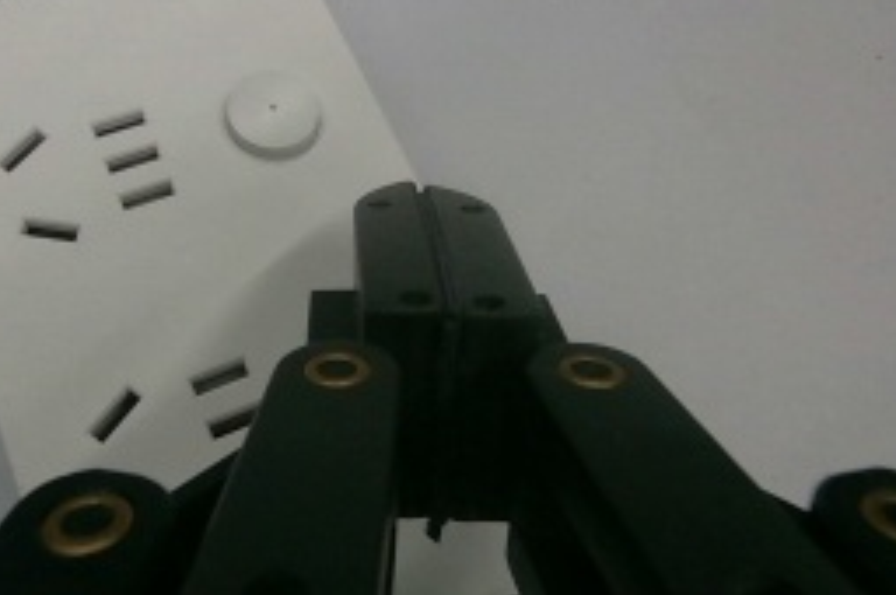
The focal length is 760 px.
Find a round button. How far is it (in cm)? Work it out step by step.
Pixel: (274, 117)
Edges: (225, 115), (320, 115)
Apparent size = 320 - 225 = 95 px
Real size ≈ 1.5 cm
Depth = focal length × real size / apparent size = 760 × 1.5 / 95 = 12.0 cm
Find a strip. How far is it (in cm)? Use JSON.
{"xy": [96, 134], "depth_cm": 11.4}
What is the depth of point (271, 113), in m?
0.12
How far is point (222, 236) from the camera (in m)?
0.11
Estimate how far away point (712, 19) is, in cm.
18.0
